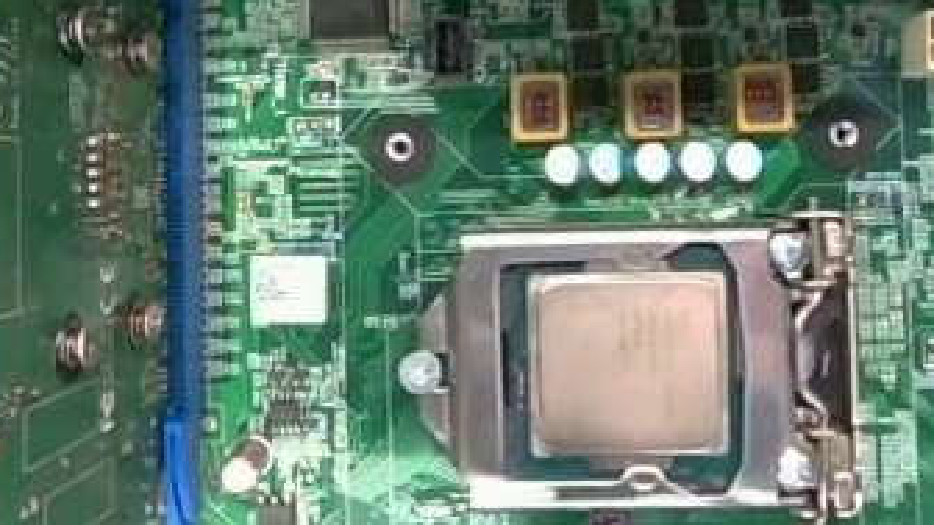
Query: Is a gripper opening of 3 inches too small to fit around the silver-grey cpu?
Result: No
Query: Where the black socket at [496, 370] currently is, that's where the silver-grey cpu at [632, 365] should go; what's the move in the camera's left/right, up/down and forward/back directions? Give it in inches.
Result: left by 0.9, down by 0.1, forward by 0.1
